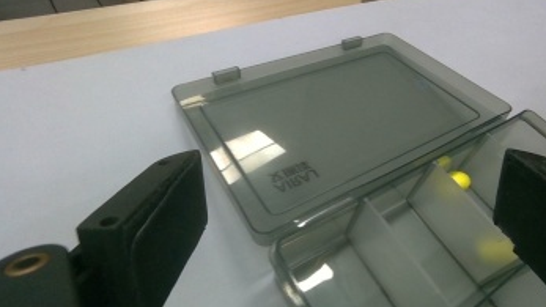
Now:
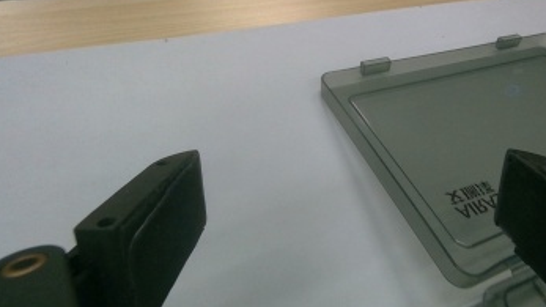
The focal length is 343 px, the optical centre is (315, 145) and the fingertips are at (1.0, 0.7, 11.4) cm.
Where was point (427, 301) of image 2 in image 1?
[254, 265]
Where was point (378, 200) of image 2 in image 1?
[212, 188]
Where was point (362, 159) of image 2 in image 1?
[206, 156]
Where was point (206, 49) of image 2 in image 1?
[65, 74]
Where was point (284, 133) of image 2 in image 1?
[137, 142]
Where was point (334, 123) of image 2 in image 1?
[184, 129]
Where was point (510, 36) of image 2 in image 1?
[352, 39]
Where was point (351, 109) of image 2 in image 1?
[200, 115]
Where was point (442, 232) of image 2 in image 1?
[256, 205]
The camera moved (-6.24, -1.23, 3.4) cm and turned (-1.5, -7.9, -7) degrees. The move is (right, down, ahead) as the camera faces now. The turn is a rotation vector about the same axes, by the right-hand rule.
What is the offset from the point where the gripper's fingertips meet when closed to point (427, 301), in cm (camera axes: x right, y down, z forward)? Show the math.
Same point in image 1: (254, 265)
Lens distortion: small
Without the rotation = (254, 265) rotated by (1.5, 7.9, 7) degrees = (289, 248)
Parallax in x = 289 − 427 = -138 px
Pixels from centre = 289 − 315 = -26 px
Depth = (focal length × move right − pixels from centre × move ahead) ÷ parallax = (343 × (-6.24) − (-26) × 3.4) ÷ (-138) = (-2140.32 − (-88.4)) ÷ (-138) = -2051.92 ÷ (-138) = 14.9 cm
Right of the camera = (x − centre x) × depth ÷ focal length = (427 − 315) × 14.9 ÷ 343 = 4.9 cm
Down from the camera = (y − centre y) × depth ÷ focal length = (301 − 145) × 14.9 ÷ 343 = 6.8 cm
Offset = (right, down, depth) − fingertips = (4.9, 6.8, 14.9) − (1.0, 0.7, 11.4) = (3.9, 6.1, 3.5) cm
If I closed now, would that point be between the fingertips? no
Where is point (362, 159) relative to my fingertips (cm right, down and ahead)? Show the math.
Same point in image 1: (206, 156)
Lens distortion: small
Without the rotation = (206, 156) rotated by (1.5, 7.9, 7) degrees = (256, 137)
Parallax in x = 256 − 362 = -106 px
Pixels from centre = 256 − 315 = -59 px
Depth = (focal length × move right − pixels from centre × move ahead) ÷ parallax = (343 × (-6.24) − (-59) × 3.4) ÷ (-106) = (-2140.32 − (-200.6)) ÷ (-106) = -1939.72 ÷ (-106) = 18.3 cm
Right of the camera = (x − centre x) × depth ÷ focal length = (362 − 315) × 18.3 ÷ 343 = 2.5 cm
Down from the camera = (y − centre y) × depth ÷ focal length = (159 − 145) × 18.3 ÷ 343 = 0.7 cm
Offset = (right, down, depth) − fingertips = (2.5, 0.7, 18.3) − (1.0, 0.7, 11.4) = (1.5, 0.0, 6.9) cm
If I closed now, would that point be between the fingertips? no
